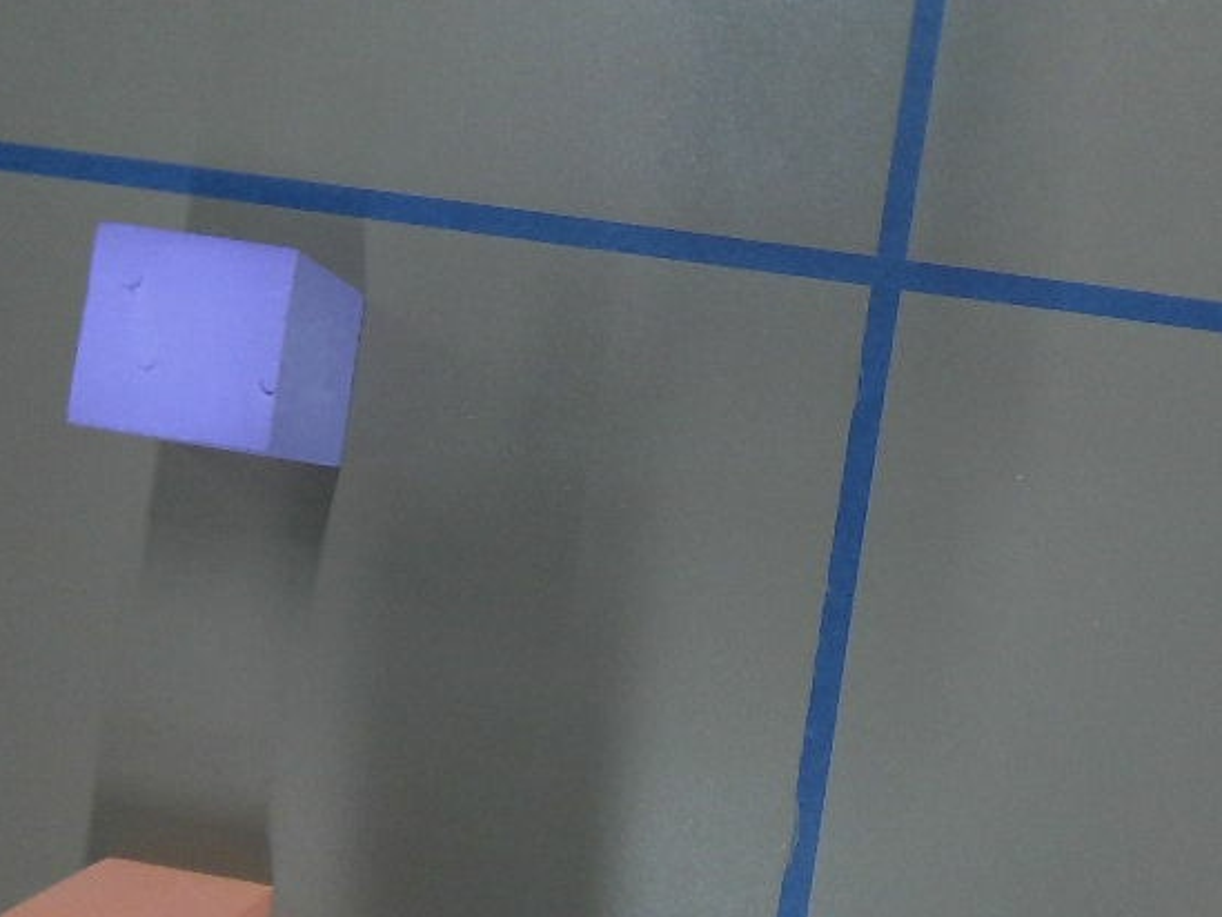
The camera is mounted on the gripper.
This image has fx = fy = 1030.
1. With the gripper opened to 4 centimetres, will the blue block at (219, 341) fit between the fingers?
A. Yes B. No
B. No
